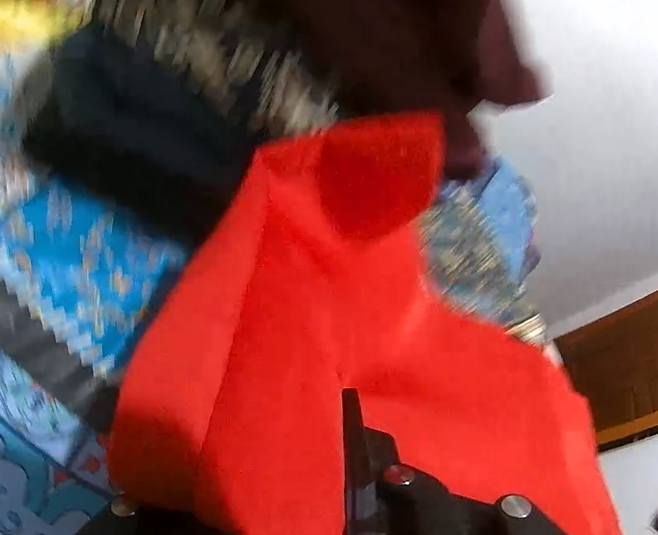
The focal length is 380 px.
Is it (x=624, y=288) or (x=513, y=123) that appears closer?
(x=513, y=123)

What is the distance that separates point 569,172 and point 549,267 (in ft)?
1.97

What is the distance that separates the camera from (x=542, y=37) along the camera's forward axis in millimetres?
973

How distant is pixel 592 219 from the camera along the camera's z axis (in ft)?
4.83

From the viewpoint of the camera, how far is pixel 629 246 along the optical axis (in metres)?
1.52

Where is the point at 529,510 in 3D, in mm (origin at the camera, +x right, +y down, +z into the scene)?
(44, 51, 60)

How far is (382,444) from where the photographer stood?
91mm

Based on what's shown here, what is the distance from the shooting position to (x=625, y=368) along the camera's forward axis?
1.42m

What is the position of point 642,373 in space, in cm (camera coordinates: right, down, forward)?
(154.8, 46.1, 132.0)

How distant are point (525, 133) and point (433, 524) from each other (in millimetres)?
1544

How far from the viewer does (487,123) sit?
1286mm

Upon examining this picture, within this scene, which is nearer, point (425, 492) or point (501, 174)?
point (425, 492)

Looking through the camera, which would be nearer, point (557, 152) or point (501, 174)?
point (501, 174)

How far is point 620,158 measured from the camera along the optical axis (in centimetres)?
121.0

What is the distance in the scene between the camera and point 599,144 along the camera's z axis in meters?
1.20

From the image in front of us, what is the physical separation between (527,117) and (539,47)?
0.29 metres

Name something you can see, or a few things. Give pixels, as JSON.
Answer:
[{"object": "red garment", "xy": [321, 304]}, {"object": "dark maroon cloth", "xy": [371, 21]}]

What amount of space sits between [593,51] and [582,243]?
0.98 m
